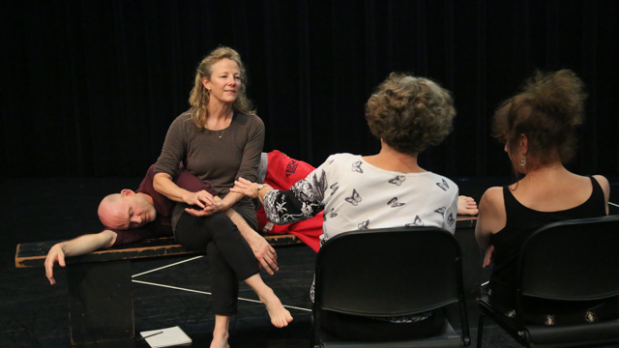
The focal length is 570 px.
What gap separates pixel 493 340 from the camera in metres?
2.51

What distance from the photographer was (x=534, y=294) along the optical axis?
169 centimetres

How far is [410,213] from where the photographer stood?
5.42 ft

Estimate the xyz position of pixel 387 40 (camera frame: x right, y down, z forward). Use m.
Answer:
(0.83, -1.43, 6.10)

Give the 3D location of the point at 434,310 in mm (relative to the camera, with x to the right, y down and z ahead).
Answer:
(382, 417, 1746)

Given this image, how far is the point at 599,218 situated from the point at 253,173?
156 cm

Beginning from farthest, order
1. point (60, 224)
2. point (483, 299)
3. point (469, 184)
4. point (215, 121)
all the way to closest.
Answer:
point (469, 184)
point (60, 224)
point (215, 121)
point (483, 299)

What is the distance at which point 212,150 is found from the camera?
274 centimetres

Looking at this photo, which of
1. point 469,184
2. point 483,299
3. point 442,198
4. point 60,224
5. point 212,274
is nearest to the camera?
point 442,198

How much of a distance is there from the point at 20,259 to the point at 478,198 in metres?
3.69

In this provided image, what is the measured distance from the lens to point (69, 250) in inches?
93.2

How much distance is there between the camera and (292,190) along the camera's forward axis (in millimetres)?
1908

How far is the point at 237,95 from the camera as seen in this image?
2.81 meters

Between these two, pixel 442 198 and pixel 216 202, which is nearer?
pixel 442 198

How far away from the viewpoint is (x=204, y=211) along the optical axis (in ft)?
7.92

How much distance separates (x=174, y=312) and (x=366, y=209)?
64.1 inches

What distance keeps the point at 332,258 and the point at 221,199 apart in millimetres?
1108

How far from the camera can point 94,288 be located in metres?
2.53

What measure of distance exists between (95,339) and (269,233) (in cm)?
91

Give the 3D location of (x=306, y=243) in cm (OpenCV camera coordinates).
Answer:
(-2, 31, 259)

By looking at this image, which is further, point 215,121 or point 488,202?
point 215,121

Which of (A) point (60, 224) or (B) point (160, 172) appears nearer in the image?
(B) point (160, 172)

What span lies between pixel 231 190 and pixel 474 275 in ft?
4.36
